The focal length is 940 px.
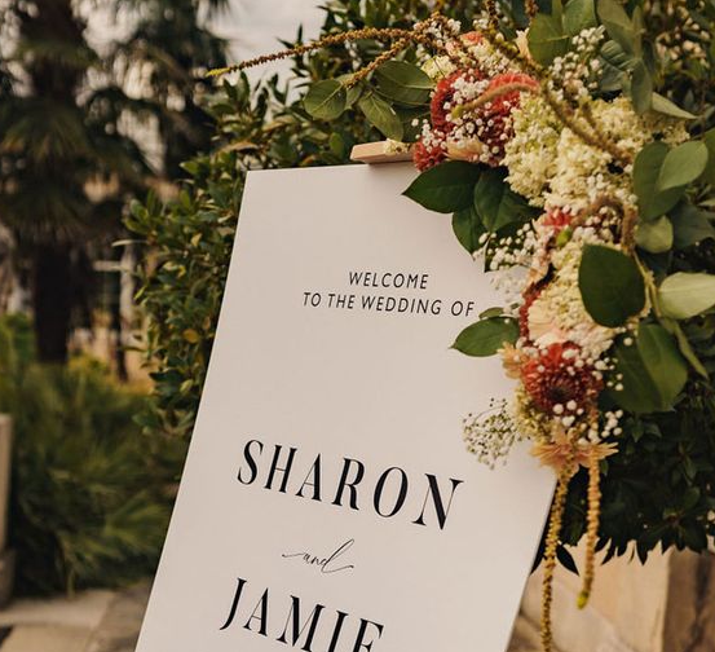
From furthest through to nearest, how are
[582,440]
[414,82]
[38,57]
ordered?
[38,57] → [414,82] → [582,440]

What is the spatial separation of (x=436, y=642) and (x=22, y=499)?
4.02 m

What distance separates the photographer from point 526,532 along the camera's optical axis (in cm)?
128

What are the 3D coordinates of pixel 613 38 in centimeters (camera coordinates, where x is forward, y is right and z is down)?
(116, 32, -36)

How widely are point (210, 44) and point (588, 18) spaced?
834 cm

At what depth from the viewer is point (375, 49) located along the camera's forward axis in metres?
2.13

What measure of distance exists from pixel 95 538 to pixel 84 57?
479cm

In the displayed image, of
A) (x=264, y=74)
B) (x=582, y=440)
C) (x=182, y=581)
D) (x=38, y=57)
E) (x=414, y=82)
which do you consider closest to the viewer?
(x=582, y=440)

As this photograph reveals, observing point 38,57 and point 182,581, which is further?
point 38,57

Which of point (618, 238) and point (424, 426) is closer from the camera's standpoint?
point (618, 238)

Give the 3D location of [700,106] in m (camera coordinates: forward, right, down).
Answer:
(1.92, 0.69, -0.45)

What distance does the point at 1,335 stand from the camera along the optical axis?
1036cm

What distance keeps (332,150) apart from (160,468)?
436cm

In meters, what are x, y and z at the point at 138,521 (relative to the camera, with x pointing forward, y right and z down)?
(5.20, -1.21, 1.08)

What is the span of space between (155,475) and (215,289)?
12.8 feet

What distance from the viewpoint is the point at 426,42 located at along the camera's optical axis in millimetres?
1388

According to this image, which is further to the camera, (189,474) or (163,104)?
(163,104)

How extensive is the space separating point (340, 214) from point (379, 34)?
371mm

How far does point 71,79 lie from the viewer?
8.55 metres

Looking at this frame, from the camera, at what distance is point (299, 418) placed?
1.66m

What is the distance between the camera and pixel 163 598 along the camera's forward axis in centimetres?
178

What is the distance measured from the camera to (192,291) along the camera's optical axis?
219 centimetres

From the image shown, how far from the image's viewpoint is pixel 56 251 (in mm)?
8550
